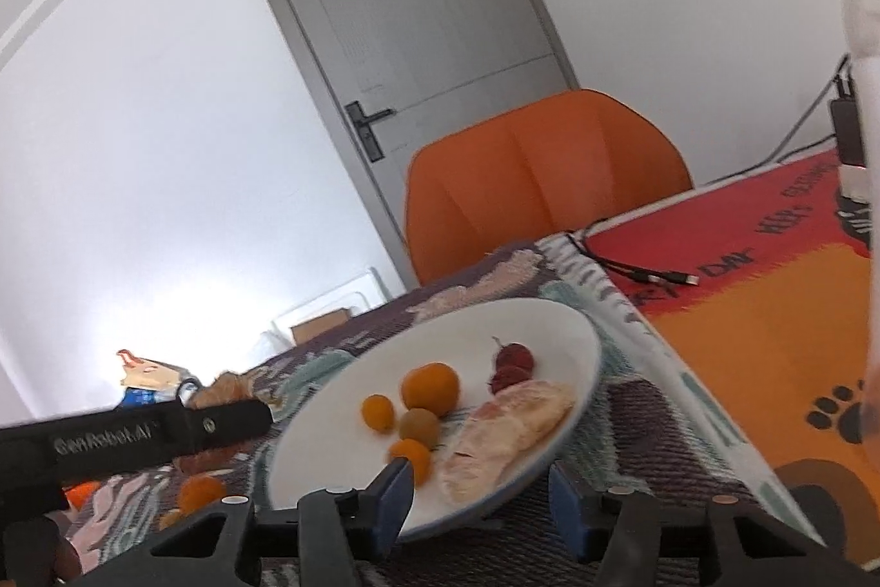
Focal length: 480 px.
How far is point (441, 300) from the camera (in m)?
0.492
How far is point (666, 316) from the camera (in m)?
0.318
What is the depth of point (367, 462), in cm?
29.2
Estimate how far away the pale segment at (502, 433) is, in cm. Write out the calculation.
Actual size ≈ 8.2 cm
Edge pixels: (442, 490), (558, 382)
Apparent size = sqrt((558 - 442)^2 + (490 - 382)^2) = 158 px
Distance from the camera = focal length * actual size / apparent size = 480 * 8.2 / 158 = 24.9 cm
